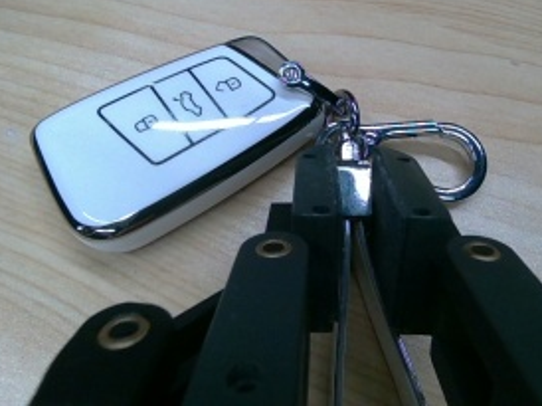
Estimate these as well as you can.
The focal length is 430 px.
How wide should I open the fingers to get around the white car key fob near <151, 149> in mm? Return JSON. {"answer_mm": 55}
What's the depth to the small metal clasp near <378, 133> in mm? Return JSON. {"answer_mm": 104}
